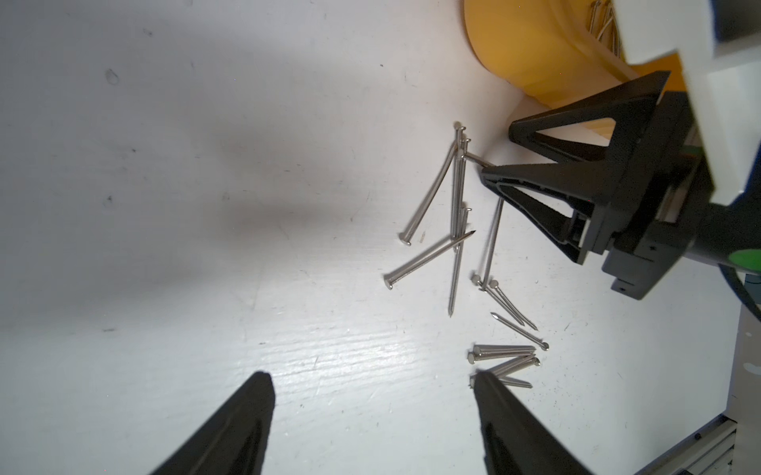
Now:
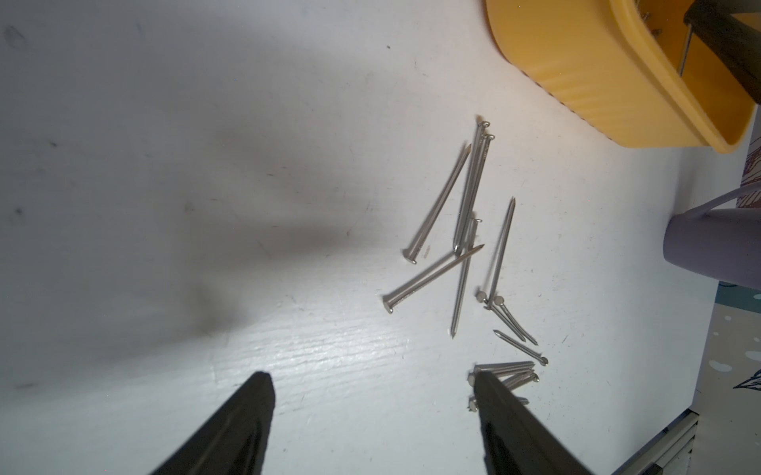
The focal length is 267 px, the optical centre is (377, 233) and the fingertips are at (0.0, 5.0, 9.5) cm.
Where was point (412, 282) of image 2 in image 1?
[410, 263]
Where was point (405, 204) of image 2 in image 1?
[401, 195]
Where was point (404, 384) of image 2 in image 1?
[406, 357]
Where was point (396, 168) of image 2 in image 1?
[391, 164]
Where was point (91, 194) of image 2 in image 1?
[157, 186]
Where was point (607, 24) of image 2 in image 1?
[562, 37]
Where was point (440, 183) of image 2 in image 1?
[431, 177]
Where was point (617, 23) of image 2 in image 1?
[570, 36]
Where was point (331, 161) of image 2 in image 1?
[335, 159]
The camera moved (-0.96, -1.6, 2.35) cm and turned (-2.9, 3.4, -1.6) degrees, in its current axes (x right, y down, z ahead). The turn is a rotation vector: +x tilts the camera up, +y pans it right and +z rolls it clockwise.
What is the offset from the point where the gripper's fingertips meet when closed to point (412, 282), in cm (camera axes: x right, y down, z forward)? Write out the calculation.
Same point in image 1: (410, 263)
Lens distortion: small
Without the rotation = (410, 263) rotated by (2.9, -3.4, 1.6) degrees = (393, 250)
Shift in y = 250 - 282 = -32 px
Pixels from centre = 250 - 233 = 17 px
Depth = (focal length × move down - pixels from centre × move ahead) / shift = (267 × (-1.6) - 17 × 2.35) / (-32) = (-427.2 - 39.95) / (-32) = -467.15 / (-32) = 14.6 cm
Right of the camera ≈ 1.9 cm
Down from the camera ≈ 2.5 cm
From the fingertips = (right, down, depth) - fingertips = (1.9, 2.5, 14.6) - (0.0, 5.0, 9.5) = (1.9, -2.5, 5.1) cm
Between the fingers? no
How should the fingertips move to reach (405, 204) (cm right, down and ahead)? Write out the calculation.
Same point in image 1: (401, 195)
Lens distortion: small
Without the rotation = (401, 195) rotated by (2.9, -3.4, 1.6) degrees = (386, 182)
Shift in y = 182 - 204 = -22 px
Pixels from centre = 182 - 233 = -51 px
Depth = (focal length × move down - pixels from centre × move ahead) / shift = (267 × (-1.6) - (-51) × 2.35) / (-22) = (-427.2 - (-119.85)) / (-22) = -307.35 / (-22) = 14.0 cm
Right of the camera = (x - centre x) × depth / focal length = (405 - 377) × 14.0 / 267 = 1.5 cm
Down from the camera = (y - centre y) × depth / focal length = (204 - 233) × 14.0 / 267 = -1.5 cm
From the fingertips = (right, down, depth) - fingertips = (1.5, -1.5, 14.0) - (0.0, 5.0, 9.5) = (1.5, -6.5, 4.5) cm
Between the fingers? no
